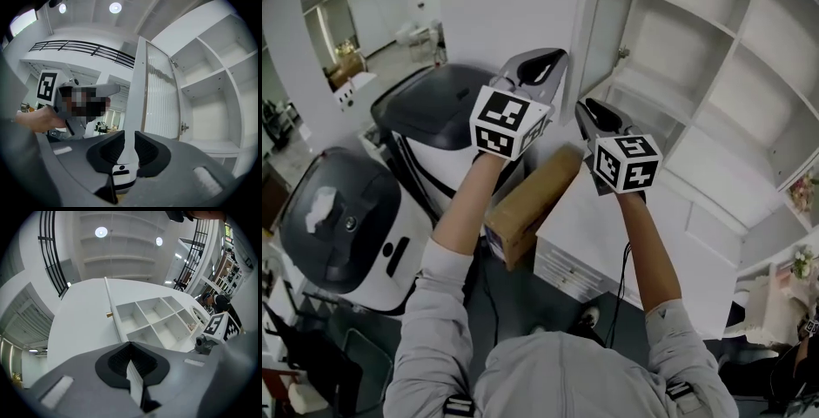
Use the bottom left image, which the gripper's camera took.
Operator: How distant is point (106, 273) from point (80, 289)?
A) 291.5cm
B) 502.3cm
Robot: A) 291.5cm
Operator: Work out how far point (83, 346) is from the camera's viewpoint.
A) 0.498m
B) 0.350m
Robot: A) 0.498m
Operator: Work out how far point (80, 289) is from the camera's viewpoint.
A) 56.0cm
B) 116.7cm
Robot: B) 116.7cm
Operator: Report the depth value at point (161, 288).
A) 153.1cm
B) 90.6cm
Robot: A) 153.1cm
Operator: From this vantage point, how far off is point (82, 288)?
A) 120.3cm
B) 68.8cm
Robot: A) 120.3cm
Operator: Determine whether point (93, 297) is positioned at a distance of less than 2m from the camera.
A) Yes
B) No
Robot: A) Yes
